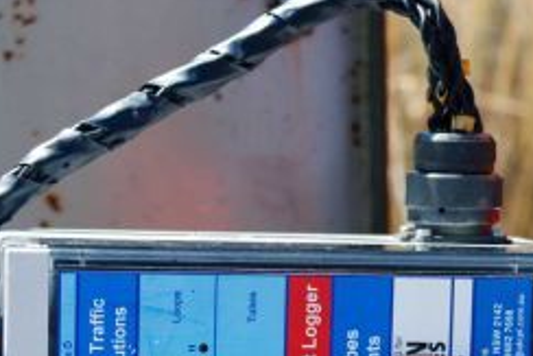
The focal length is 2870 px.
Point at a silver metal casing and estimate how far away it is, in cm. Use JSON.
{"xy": [210, 254], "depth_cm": 76.5}
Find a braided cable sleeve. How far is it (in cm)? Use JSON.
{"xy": [182, 95], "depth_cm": 80.4}
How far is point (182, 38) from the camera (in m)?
0.94
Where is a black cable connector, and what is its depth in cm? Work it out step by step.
Pixel: (453, 188)
Edges: (453, 132), (455, 239)
Span in pixels = sqrt((455 - 453)**2 + (239 - 132)**2) = 107 px
True span ~ 3.0 cm
Distance from the camera = focal length * true span / span in pixels = 2870 * 3.0 / 107 = 80.5 cm
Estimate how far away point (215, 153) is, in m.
0.94
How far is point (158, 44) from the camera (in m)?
0.94
